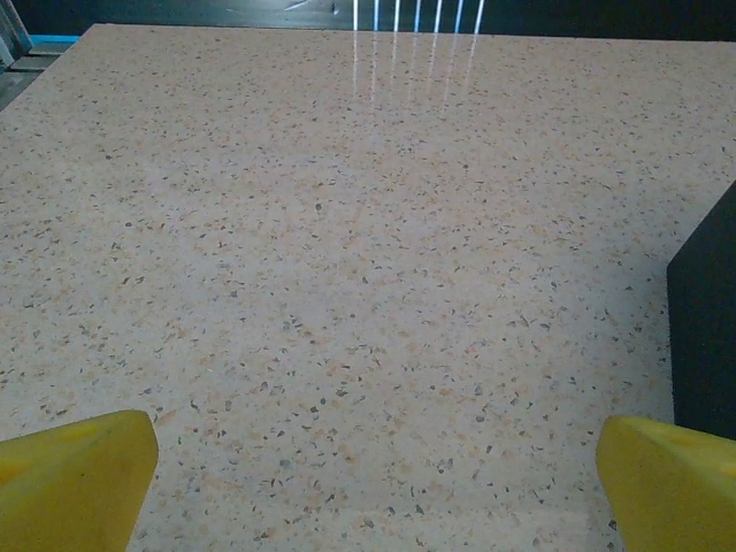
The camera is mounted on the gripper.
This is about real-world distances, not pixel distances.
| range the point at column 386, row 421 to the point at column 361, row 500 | 2.9 cm. |
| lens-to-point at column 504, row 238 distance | 23.1 cm. |
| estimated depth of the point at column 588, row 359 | 18.5 cm. |
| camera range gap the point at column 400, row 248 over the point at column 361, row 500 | 7.6 cm. |
